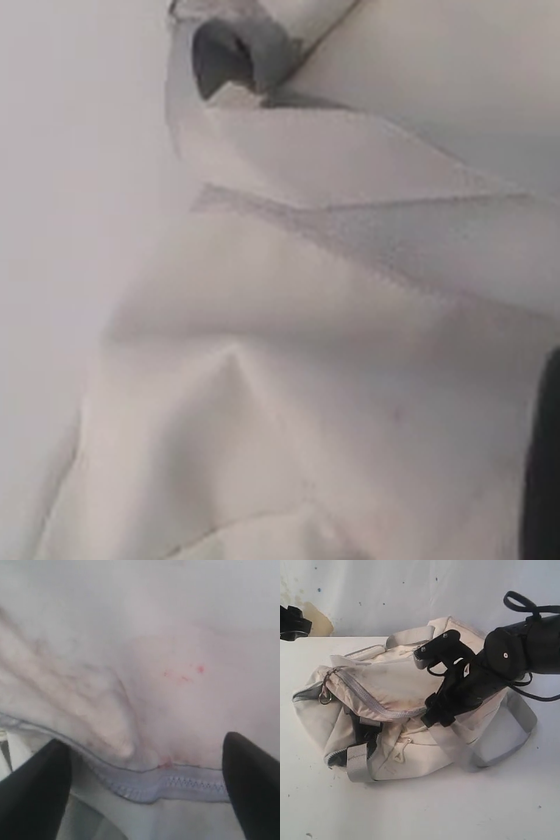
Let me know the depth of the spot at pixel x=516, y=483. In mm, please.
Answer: 234 mm.
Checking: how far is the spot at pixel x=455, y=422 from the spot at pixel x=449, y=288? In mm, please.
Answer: 39 mm.
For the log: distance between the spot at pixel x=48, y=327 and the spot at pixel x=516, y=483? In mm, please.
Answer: 160 mm.
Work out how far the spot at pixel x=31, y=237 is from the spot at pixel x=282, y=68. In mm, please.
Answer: 82 mm.
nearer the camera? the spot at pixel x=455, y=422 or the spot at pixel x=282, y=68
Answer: The spot at pixel x=455, y=422.
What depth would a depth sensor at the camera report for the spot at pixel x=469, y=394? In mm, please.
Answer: 248 mm.
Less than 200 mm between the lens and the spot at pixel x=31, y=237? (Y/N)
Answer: N.
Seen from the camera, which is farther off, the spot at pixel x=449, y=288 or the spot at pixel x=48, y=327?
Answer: The spot at pixel x=48, y=327.
